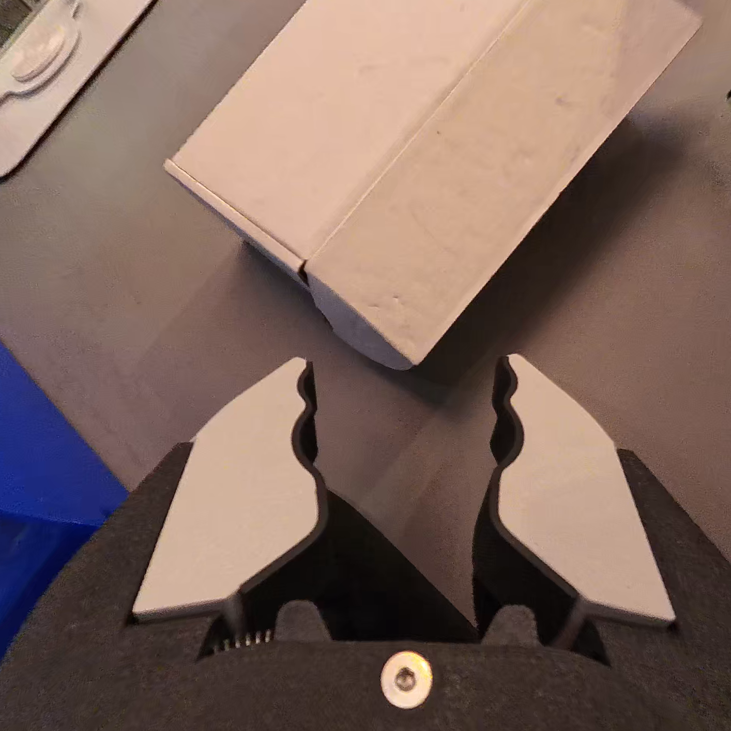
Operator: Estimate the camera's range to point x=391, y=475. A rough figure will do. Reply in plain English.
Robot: Along the camera's viewing axis, point x=391, y=475 is 16 centimetres out.
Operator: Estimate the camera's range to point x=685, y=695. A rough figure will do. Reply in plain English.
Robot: Along the camera's viewing axis, point x=685, y=695 is 5 centimetres out.
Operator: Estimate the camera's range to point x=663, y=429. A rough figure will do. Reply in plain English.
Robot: Along the camera's viewing axis, point x=663, y=429 is 13 centimetres out.
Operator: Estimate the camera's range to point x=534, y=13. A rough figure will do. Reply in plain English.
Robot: Along the camera's viewing axis, point x=534, y=13 is 14 centimetres out.
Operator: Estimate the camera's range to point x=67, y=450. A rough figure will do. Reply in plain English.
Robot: Along the camera's viewing axis, point x=67, y=450 is 22 centimetres out.
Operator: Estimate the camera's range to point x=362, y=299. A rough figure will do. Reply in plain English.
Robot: Along the camera's viewing axis, point x=362, y=299 is 14 centimetres out.
